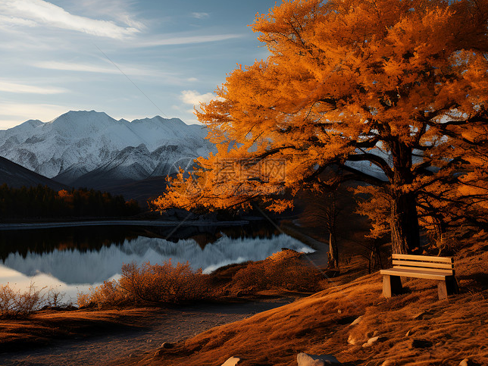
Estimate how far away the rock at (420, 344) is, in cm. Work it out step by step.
Opposite edges: (411, 343), (432, 343)
Real span ~ 31.6 cm
Span in the image = 432 - 411 = 21 px
Focal length ~ 410 px
Distance = focal length * real span / span in the image = 410 * 31.6 / 21 = 617.0 cm
